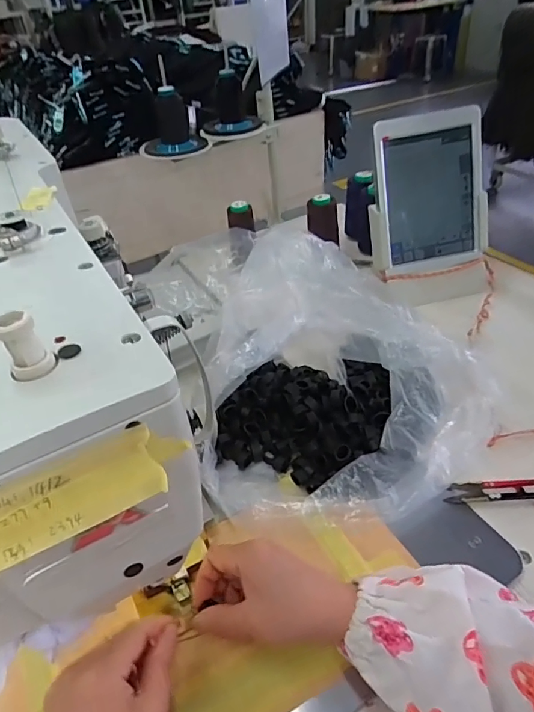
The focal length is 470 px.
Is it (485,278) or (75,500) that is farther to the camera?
(485,278)

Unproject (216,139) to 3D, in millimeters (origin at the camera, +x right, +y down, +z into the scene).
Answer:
(-95, -409, 881)

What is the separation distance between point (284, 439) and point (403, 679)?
0.246m

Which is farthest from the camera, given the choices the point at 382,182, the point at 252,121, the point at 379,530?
the point at 252,121

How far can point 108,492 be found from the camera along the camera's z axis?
0.212 metres

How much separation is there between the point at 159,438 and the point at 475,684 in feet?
0.761

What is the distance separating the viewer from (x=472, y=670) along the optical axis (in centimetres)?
27.0

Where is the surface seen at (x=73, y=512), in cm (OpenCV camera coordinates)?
(-8.7, 7.0, 20.8)

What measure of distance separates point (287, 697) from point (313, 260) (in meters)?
0.400

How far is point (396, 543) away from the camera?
39.9 cm

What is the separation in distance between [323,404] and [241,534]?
0.516ft

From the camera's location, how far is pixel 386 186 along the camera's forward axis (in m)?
0.621

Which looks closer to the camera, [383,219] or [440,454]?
[440,454]

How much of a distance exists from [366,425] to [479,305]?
0.308 meters

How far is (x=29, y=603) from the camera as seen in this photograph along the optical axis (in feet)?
0.794

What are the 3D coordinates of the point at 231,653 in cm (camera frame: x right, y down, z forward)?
(-2.6, 21.9, 34.2)

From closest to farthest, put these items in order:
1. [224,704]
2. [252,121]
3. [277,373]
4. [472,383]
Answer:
[224,704] → [472,383] → [277,373] → [252,121]

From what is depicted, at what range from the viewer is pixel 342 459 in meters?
0.438

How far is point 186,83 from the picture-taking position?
1253 mm

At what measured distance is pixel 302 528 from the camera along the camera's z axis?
0.413 meters

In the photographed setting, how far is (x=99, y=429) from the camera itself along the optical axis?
0.201m

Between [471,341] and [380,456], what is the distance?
0.248 m
